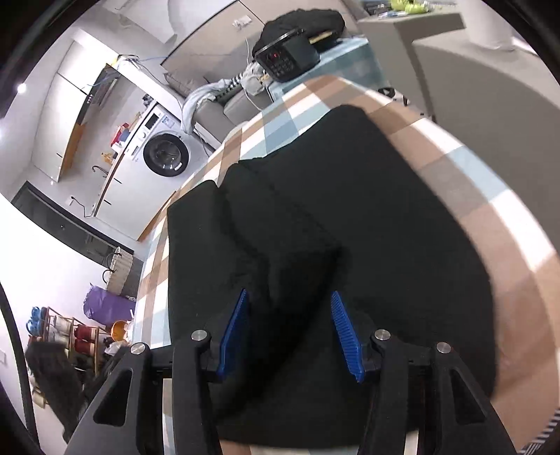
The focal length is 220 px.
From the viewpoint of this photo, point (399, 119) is 19 centimeters away.
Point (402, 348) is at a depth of 6 centimeters.
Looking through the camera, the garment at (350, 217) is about 16 centimeters away.
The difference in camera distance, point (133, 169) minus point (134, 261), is 36 centimeters.
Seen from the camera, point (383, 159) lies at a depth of 17 centimeters.
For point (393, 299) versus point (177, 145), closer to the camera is point (393, 299).
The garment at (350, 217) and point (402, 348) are 12 centimeters apart.
